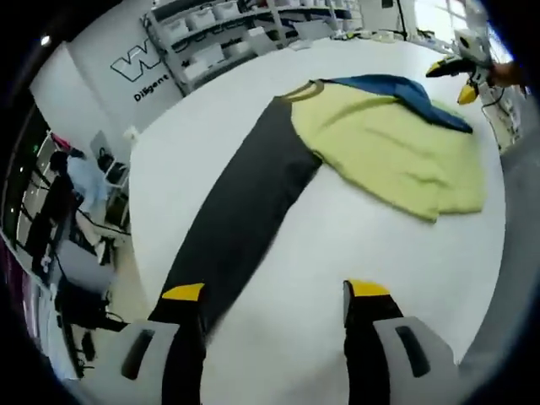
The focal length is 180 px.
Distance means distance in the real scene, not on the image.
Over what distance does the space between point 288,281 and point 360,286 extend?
84 mm

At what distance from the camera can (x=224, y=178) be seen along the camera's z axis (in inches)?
10.18

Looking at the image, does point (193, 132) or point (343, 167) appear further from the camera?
point (193, 132)

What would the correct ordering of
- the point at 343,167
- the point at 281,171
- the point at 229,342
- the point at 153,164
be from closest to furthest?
the point at 229,342
the point at 343,167
the point at 281,171
the point at 153,164

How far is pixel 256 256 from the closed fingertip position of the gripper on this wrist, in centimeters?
5.7

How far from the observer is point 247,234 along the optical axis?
196mm

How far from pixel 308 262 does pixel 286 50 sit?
1196mm

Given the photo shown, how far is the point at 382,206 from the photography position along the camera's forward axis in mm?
167

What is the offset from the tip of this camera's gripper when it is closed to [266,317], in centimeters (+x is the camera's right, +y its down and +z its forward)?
(-0.4, 5.7, 1.7)

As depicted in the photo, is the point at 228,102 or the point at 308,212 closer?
the point at 308,212

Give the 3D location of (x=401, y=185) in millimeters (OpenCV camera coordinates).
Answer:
(148, -19, 169)

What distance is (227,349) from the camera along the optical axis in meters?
0.13

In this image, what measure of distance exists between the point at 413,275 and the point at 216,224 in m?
0.23

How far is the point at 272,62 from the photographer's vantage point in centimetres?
64.2

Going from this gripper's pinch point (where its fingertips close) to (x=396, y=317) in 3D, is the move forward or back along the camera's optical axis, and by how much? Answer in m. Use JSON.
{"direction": "back", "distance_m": 0.070}

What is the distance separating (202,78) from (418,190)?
2556 mm

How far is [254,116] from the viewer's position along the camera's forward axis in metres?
0.34

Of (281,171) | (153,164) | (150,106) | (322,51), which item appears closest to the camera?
(281,171)

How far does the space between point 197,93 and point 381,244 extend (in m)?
0.92

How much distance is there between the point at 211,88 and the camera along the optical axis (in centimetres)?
65.1

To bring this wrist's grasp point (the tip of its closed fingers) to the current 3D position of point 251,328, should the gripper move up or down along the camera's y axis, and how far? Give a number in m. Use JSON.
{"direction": "down", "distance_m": 0.069}

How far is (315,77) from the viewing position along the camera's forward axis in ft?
1.33

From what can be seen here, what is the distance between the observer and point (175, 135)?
0.44 metres

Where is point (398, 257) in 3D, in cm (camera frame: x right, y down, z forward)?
(12.0, 5.4, 13.5)

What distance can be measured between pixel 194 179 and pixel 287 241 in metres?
0.20

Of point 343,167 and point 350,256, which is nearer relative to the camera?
point 350,256

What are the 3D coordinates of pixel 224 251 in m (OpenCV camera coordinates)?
(-0.055, 0.055, 0.192)
